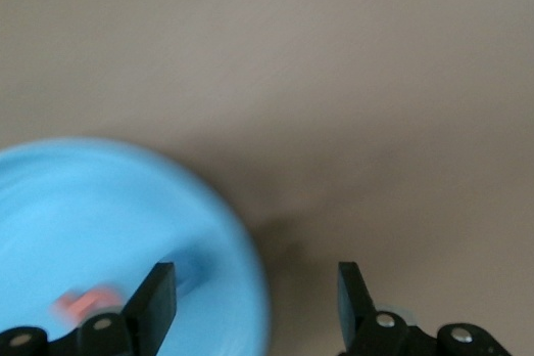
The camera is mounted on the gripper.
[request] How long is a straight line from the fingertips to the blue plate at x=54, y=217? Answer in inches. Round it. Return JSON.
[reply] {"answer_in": 5}
